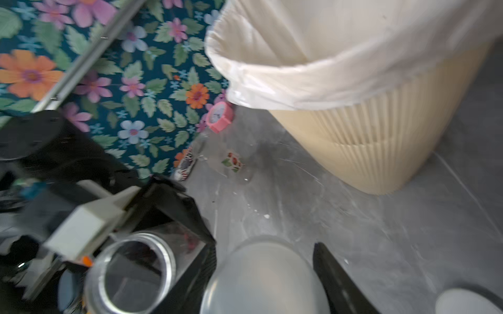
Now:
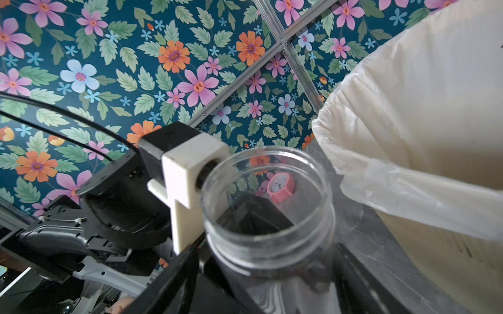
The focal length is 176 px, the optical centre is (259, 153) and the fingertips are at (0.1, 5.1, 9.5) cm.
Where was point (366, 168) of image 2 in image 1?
[230, 70]
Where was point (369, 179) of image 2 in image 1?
[232, 80]
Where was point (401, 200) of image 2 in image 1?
[253, 93]
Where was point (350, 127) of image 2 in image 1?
[248, 39]
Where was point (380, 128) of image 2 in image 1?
[279, 40]
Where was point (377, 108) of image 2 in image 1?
[276, 18]
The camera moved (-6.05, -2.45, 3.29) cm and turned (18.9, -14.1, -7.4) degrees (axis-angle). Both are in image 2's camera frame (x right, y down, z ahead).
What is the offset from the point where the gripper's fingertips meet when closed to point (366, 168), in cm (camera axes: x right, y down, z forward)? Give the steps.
In image 1: (230, 70)
Lens distortion: small
Corrected for the turn = (230, 70) rotated by (-18.9, 14.1, 7.4) degrees = (281, 134)
Shift in x = 281 − 366 = -85 px
Pixels from centre = 281 − 259 = 22 px
Depth = (focal length × move right − pixels from centre × move ahead) ÷ shift = (176 × (-6.05) − 22 × 3.29) ÷ (-85) = (-1064.8 − 72.38) ÷ (-85) = -1137.18 ÷ (-85) = 13.4 cm
Right of the camera = (x − centre x) × depth ÷ focal length = (366 − 259) × 13.4 ÷ 176 = 8.1 cm
Down from the camera = (y − centre y) × depth ÷ focal length = (168 − 153) × 13.4 ÷ 176 = 1.1 cm
Offset = (right, down, depth) − fingertips = (8.1, 1.1, 13.4) − (0.1, 5.1, 9.5) = (8.0, -4.0, 3.9) cm
Would closing now pinch that exact spot? no
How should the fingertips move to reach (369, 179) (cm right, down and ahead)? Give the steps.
In image 1: (232, 80)
Lens distortion: small
Corrected for the turn = (232, 80) rotated by (-18.9, 14.1, 7.4) degrees = (282, 142)
Shift in x = 282 − 369 = -87 px
Pixels from centre = 282 − 259 = 23 px
Depth = (focal length × move right − pixels from centre × move ahead) ÷ shift = (176 × (-6.05) − 23 × 3.29) ÷ (-87) = (-1064.8 − 75.67) ÷ (-87) = -1140.47 ÷ (-87) = 13.1 cm
Right of the camera = (x − centre x) × depth ÷ focal length = (369 − 259) × 13.1 ÷ 176 = 8.2 cm
Down from the camera = (y − centre y) × depth ÷ focal length = (179 − 153) × 13.1 ÷ 176 = 1.9 cm
Offset = (right, down, depth) − fingertips = (8.2, 1.9, 13.1) − (0.1, 5.1, 9.5) = (8.1, -3.2, 3.6) cm
Would closing now pinch that exact spot? no
